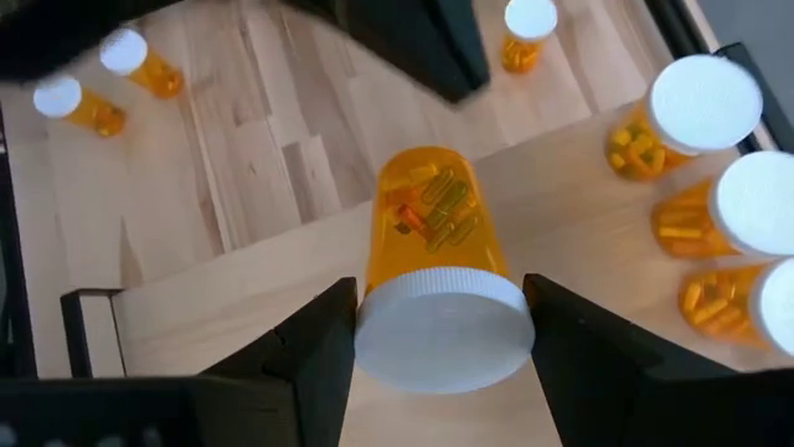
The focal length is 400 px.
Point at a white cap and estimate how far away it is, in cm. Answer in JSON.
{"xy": [444, 335], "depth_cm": 9.5}
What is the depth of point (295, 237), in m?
0.257
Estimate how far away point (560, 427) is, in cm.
8.4
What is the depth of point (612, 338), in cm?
7.0
